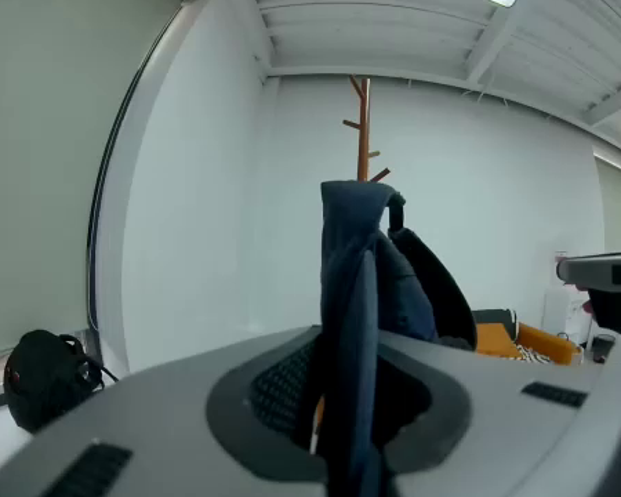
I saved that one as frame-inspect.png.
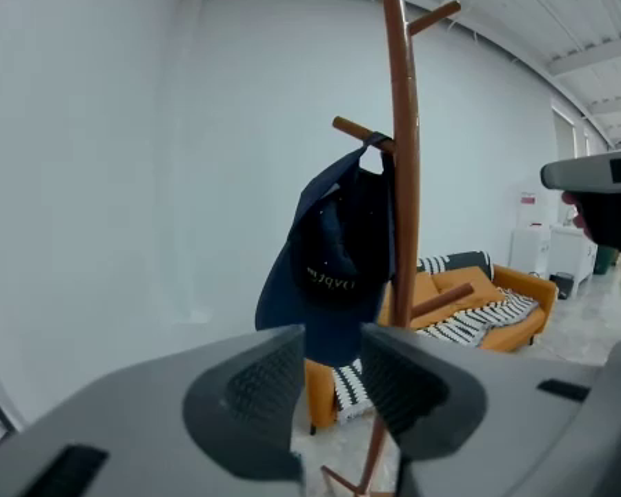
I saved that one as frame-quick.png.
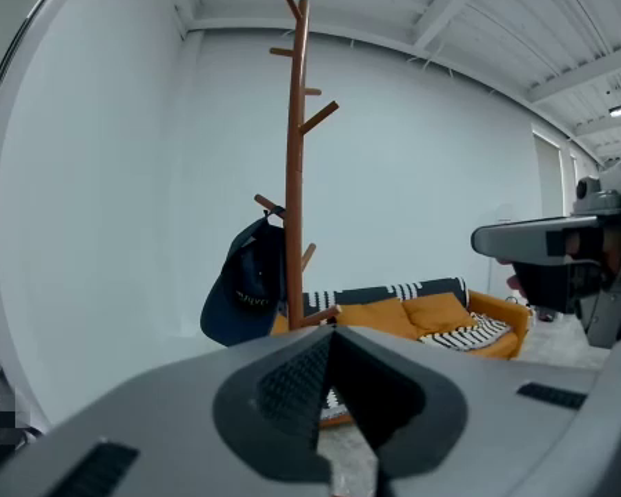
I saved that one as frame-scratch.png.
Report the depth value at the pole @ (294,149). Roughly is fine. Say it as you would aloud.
thirty-six centimetres

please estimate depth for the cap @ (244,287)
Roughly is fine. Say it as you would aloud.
forty centimetres

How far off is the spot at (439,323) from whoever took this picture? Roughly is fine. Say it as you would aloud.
one hundred eighteen centimetres

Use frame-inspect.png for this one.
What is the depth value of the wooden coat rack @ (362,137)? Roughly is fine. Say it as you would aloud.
fifty-four centimetres

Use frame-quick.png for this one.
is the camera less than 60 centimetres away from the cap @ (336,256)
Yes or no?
yes

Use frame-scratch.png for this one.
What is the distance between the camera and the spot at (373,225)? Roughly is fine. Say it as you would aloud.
one hundred thirty-five centimetres

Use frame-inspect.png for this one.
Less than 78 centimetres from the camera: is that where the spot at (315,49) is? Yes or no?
no

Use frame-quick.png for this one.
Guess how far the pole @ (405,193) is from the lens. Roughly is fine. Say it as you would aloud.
twenty-two centimetres

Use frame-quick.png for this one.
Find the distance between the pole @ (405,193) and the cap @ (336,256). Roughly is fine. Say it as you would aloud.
eleven centimetres

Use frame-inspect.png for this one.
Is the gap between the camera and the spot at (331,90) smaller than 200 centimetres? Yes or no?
yes

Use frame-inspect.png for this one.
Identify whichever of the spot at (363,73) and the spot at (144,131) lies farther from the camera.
the spot at (363,73)

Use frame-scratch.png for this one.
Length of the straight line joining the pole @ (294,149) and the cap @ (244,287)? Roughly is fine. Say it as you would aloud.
twenty-eight centimetres

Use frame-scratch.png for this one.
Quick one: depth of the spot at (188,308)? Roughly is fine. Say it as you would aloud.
one hundred twenty-one centimetres

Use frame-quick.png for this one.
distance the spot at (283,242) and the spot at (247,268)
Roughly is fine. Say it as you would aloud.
twenty-four centimetres

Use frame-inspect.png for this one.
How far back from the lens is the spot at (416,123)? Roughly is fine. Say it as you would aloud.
one hundred thirty-three centimetres

